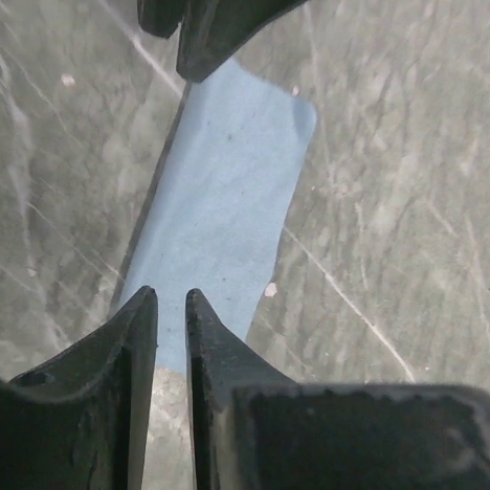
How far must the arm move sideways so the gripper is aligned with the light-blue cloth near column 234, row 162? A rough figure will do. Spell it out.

right: one inch

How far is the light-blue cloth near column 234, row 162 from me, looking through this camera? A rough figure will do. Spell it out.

eight inches

